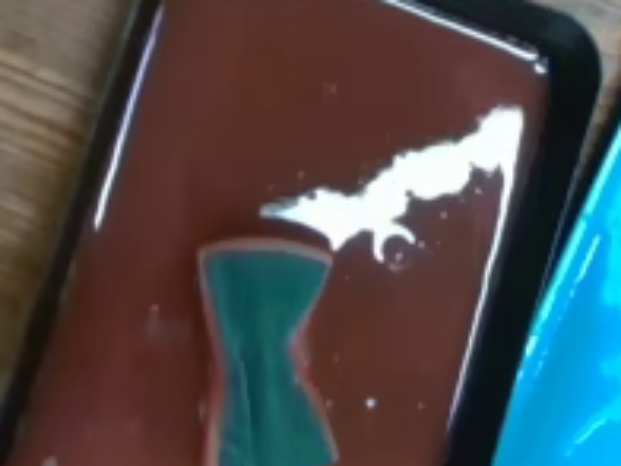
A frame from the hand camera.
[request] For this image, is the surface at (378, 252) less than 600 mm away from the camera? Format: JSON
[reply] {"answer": true}
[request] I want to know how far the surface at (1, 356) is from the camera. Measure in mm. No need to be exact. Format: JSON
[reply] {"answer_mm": 417}
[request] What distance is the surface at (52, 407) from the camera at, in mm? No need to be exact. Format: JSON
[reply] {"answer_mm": 416}
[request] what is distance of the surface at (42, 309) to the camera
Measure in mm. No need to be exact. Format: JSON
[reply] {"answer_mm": 406}
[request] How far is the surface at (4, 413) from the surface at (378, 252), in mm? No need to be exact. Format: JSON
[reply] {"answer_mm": 159}
